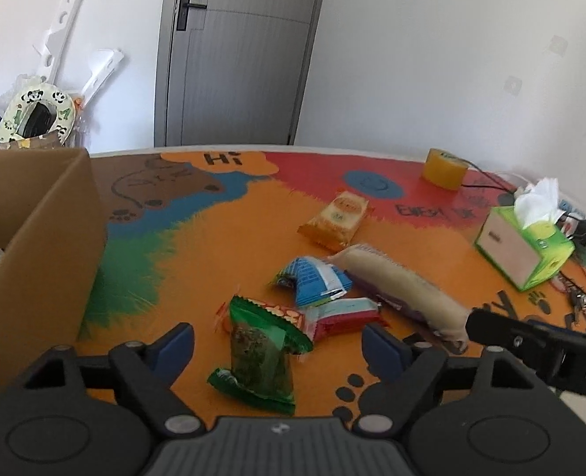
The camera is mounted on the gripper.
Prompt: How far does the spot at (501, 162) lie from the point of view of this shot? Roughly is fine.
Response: 79 centimetres

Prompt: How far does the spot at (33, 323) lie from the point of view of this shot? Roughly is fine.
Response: 11 centimetres

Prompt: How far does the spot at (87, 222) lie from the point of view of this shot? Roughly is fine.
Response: 18 centimetres

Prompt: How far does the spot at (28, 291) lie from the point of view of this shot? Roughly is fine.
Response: 11 centimetres

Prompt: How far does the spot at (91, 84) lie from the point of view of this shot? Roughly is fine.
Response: 129 centimetres

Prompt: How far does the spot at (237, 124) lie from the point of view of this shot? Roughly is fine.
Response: 187 centimetres

